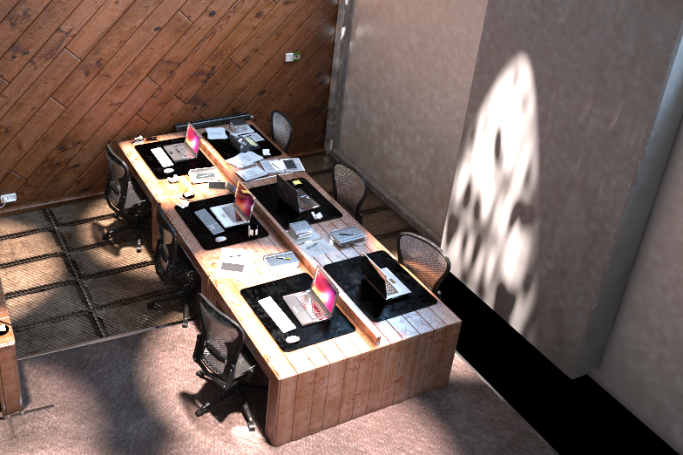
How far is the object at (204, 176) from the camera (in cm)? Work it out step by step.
Edges: (188, 176), (220, 173)
Actual size ≈ 34.5 cm
Apparent size = √((220 - 188)² + (176 - 173)²) = 32 px
Focal length ≈ 770 px
Distance = focal length × actual size / apparent size = 770 × 34.5 / 32 = 830.2 cm
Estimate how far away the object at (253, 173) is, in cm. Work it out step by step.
Edges: (238, 176), (263, 169)
Actual size ≈ 29.4 cm
Apparent size = √((263 - 238)² + (176 - 169)²) = 26 px
Distance = focal length × actual size / apparent size = 770 × 29.4 / 26 = 870.7 cm
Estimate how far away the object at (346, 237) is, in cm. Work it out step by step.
Edges: (332, 240), (363, 233)
Actual size ≈ 30.7 cm
Apparent size = √((363 - 332)² + (240 - 233)²) = 32 px
Distance = focal length × actual size / apparent size = 770 × 30.7 / 32 = 738.7 cm
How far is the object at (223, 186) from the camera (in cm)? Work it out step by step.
Edges: (208, 183), (235, 189)
Actual size ≈ 29.9 cm
Apparent size = √((235 - 208)² + (189 - 183)²) = 28 px
Distance = focal length × actual size / apparent size = 770 × 29.9 / 28 = 822.2 cm
